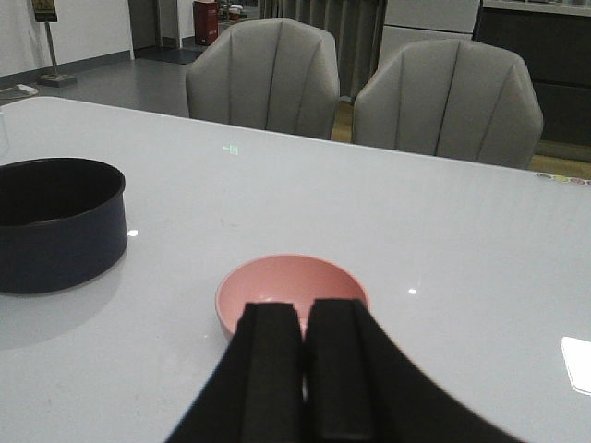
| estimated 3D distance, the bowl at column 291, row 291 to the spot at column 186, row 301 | 4.4 inches. |
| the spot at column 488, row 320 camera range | 18.8 inches. |
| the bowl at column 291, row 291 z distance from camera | 18.2 inches. |
